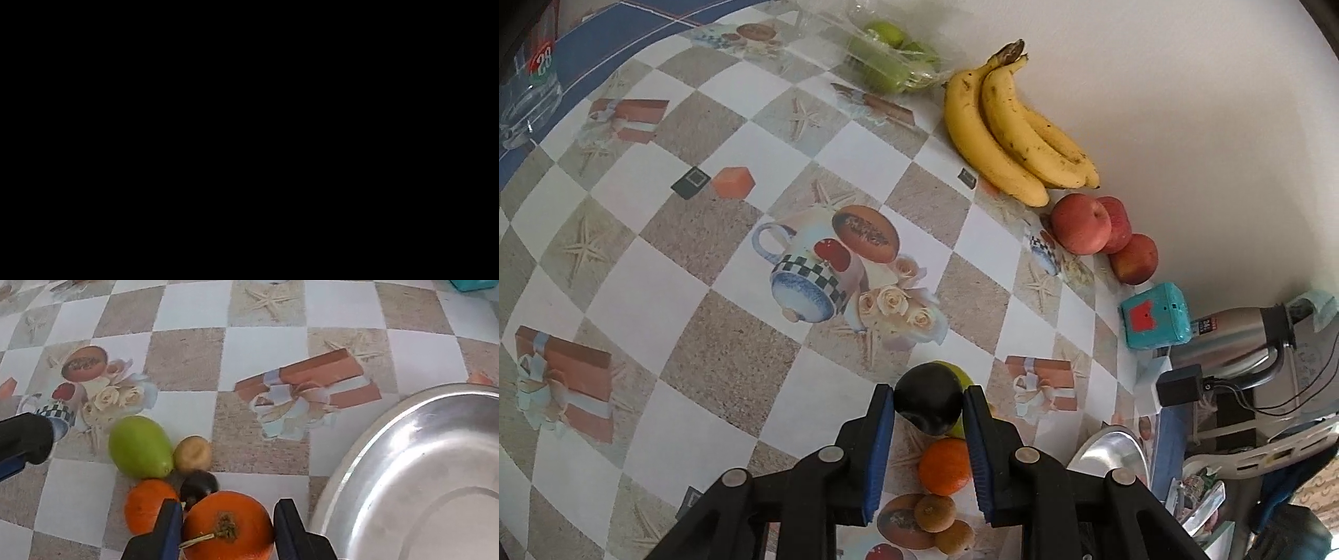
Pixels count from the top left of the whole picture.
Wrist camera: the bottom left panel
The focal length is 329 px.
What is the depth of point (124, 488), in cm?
21.9
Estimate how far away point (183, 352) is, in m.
0.262
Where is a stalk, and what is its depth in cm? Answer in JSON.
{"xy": [229, 538], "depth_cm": 11.4}
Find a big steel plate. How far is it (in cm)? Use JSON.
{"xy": [467, 511], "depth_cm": 16.5}
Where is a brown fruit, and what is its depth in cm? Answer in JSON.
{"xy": [193, 454], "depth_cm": 19.8}
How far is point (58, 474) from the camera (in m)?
0.234
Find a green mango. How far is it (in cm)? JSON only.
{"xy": [141, 448], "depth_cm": 19.4}
